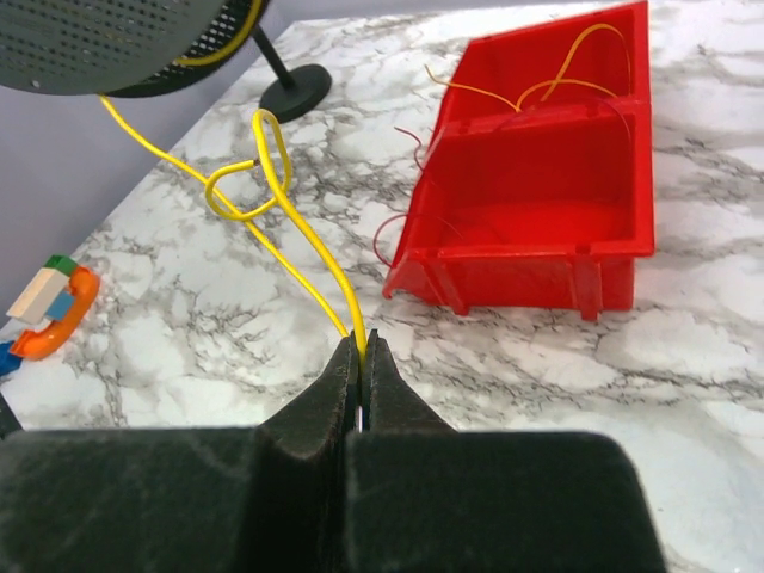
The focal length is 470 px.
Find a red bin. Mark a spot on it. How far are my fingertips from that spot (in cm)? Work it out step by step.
Where the fingertips would meet: pixel (366, 351), depth ≈ 14.9 cm
Red bin: pixel (531, 209), depth ≈ 38.0 cm
Ahead = object depth − fingertip depth = 38.0 − 14.9 = 23.1 cm
Right of the fingertips ≈ 12.5 cm
Down from the fingertips ≈ -8.4 cm
Distance = √(ahead² + right² + down²) = √(23.1² + 12.5² + (-8.4)²) = 27.6 cm
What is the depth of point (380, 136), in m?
0.524
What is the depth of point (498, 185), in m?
0.377
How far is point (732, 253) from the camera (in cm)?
30.2
